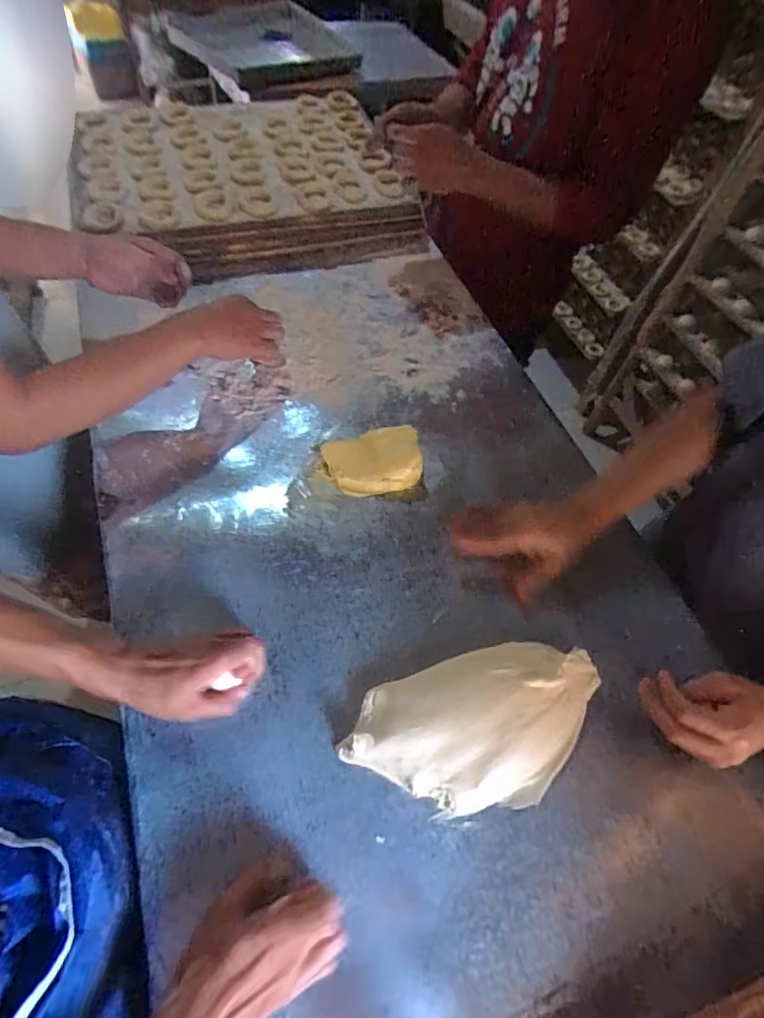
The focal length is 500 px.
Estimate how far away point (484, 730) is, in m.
0.463
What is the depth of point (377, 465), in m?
0.613
